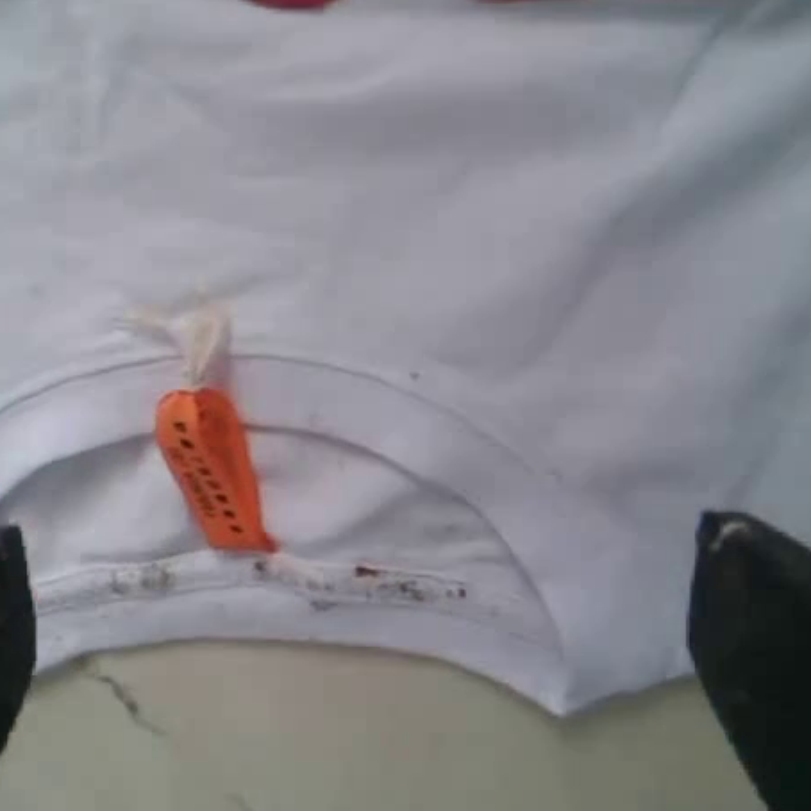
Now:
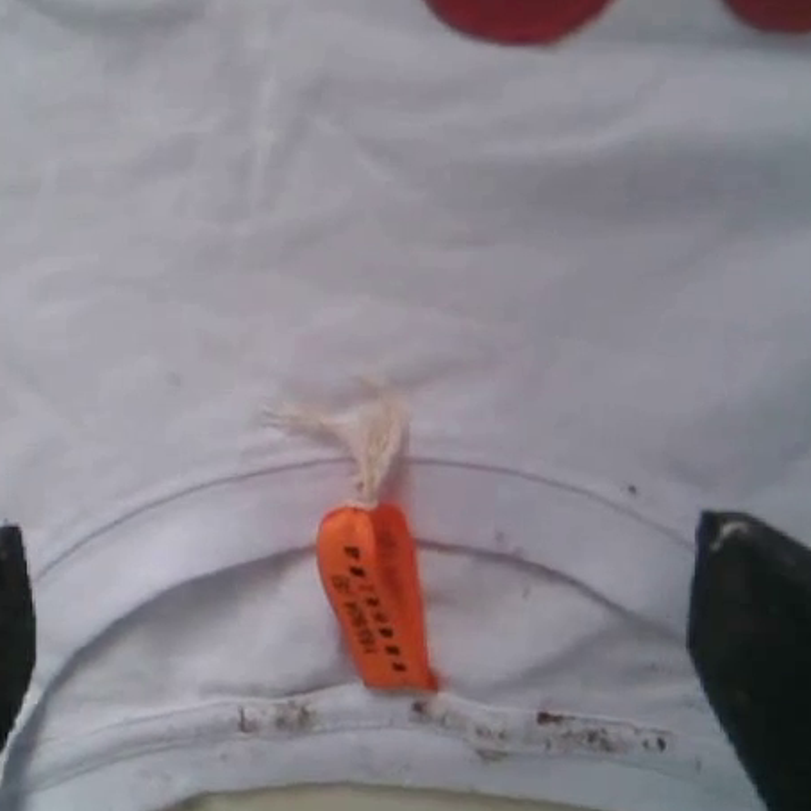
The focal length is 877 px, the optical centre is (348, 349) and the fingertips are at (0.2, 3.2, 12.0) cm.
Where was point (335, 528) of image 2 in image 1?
[167, 409]
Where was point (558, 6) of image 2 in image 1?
out of view
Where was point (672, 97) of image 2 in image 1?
[417, 52]
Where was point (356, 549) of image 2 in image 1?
[182, 424]
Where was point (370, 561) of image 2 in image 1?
[195, 434]
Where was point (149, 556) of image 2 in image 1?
[24, 442]
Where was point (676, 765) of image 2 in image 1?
[476, 611]
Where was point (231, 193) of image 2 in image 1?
[70, 133]
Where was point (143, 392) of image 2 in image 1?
[10, 302]
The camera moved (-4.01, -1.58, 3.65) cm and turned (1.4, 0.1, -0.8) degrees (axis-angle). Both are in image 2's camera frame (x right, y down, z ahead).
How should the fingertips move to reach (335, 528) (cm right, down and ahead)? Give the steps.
In image 1: (167, 409)
Lens distortion: small
Without the rotation = (167, 409) rotated by (-1.4, -0.1, 0.8) degrees = (164, 428)
Parallax in x = 164 - 335 = -171 px
Pixels from centre = 164 - 348 = -184 px
Depth = (focal length · move right - pixels from centre · move ahead) / parallax = (877 · (-4.01) - (-184) · 3.65) / (-171) = (-3516.77 - (-671.6)) / (-171) = -2845.17 / (-171) = 16.6 cm
Right of the camera = (x - centre x) · depth / focal length = (335 - 348) · 16.6 / 877 = -0.2 cm
Down from the camera = (y - centre y) · depth / focal length = (528 - 349) · 16.6 / 877 = 3.4 cm
Offset = (right, down, depth) - fingertips = (-0.2, 3.4, 16.6) - (0.2, 3.2, 12.0) = (-0.4, 0.2, 4.6) cm
Would closing now pinch that exact spot? no
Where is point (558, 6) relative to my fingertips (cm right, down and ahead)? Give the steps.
In image 1: out of view, so can't triangulate
Depth ≈ 14.9 cm
Right of the camera = (x - centre x) · depth / focal length = (558 - 348) · 14.9 / 877 = 3.6 cm
Down from the camera = (y - centre y) · depth / focal length = (6 - 349) · 14.9 / 877 = -5.8 cm
Offset = (right, down, depth) - fingertips = (3.6, -5.8, 14.9) - (0.2, 3.2, 12.0) = (3.4, -9.0, 2.9) cm
Would closing now pinch that exact spot? no
